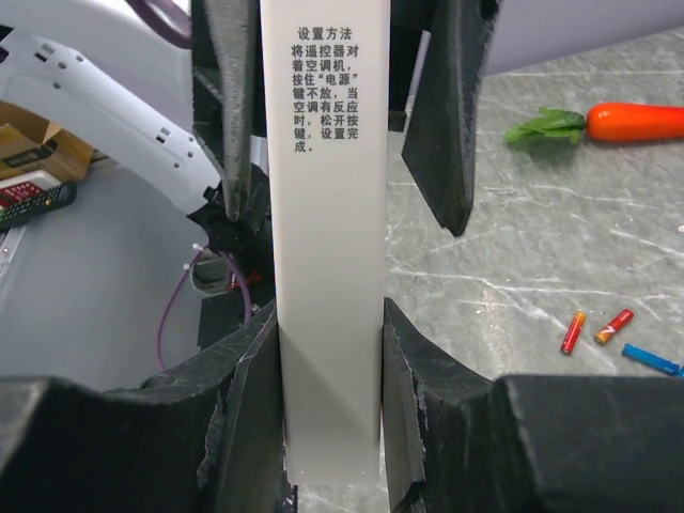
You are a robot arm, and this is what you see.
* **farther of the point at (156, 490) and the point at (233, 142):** the point at (233, 142)
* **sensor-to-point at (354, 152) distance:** 10 cm
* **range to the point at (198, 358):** 9 cm
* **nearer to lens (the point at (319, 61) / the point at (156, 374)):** the point at (319, 61)
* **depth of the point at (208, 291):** 54 cm
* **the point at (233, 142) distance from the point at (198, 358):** 6 cm
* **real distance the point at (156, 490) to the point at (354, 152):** 8 cm
